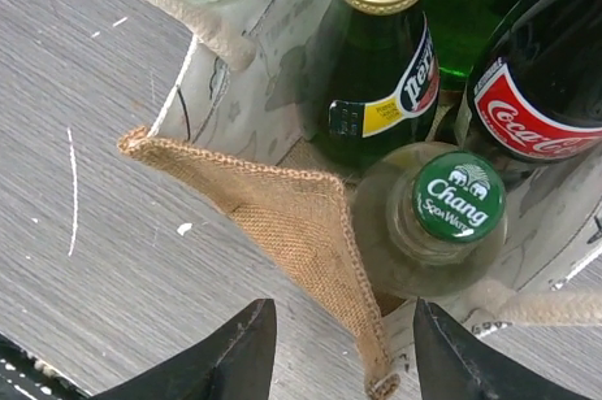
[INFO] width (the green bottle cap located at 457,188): 3 centimetres
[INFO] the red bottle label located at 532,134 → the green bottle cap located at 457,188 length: 6 centimetres
